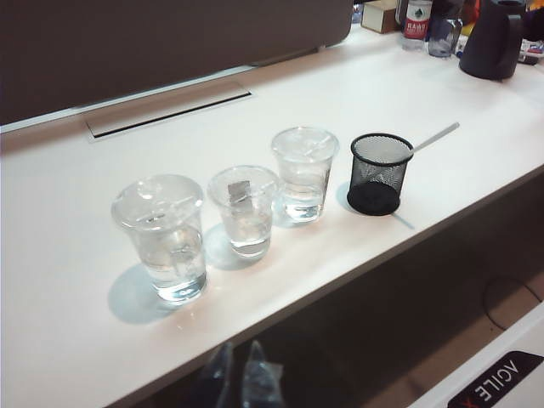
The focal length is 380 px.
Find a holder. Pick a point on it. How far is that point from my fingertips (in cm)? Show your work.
Where the fingertips would meet: at (241, 359), depth: about 9.5 cm
Holder: at (379, 170), depth: about 55.8 cm
Forward = object depth - fingertip depth = 55.8 - 9.5 = 46.3 cm
Right of the fingertips: about 15.4 cm
Down from the fingertips: about -8.8 cm
Distance = sqrt(forward^2 + right^2 + down^2) = sqrt(46.3^2 + 15.4^2 + (-8.8)^2) = 49.6 cm
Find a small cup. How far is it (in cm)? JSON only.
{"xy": [244, 208], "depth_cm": 47.1}
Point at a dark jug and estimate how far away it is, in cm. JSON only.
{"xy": [491, 39], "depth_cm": 94.5}
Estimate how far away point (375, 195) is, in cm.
59.0
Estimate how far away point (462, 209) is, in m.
0.62
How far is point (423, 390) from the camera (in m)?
1.10
